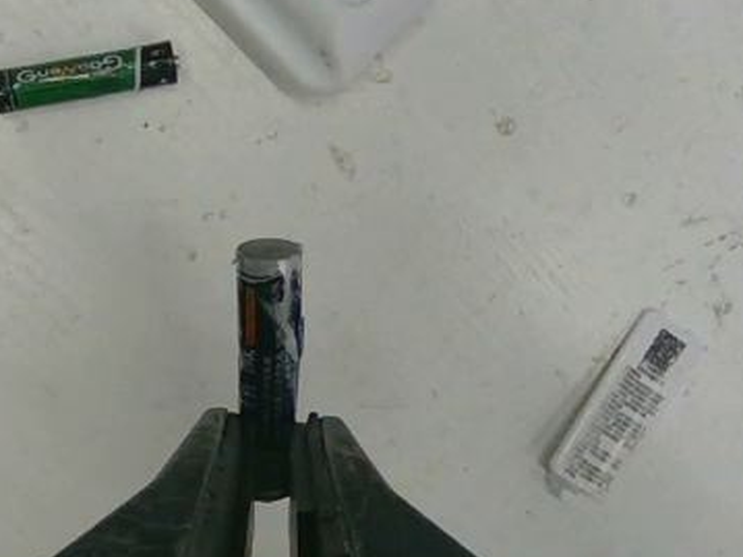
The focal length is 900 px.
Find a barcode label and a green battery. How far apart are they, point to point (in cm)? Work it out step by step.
Barcode label: pixel (638, 386), depth ≈ 26.3 cm
Green battery: pixel (127, 71), depth ≈ 20.7 cm
Gap across the image ≈ 16.0 cm
Depth gap = 26.3 - 20.7 = 5.6 cm
Straight-line distance = √(gap across the image² + depth gap²) = √(16.0² + 5.6²) = 17.0 cm
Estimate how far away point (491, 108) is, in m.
0.23
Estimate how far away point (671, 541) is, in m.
0.29
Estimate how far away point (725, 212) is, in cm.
25.7
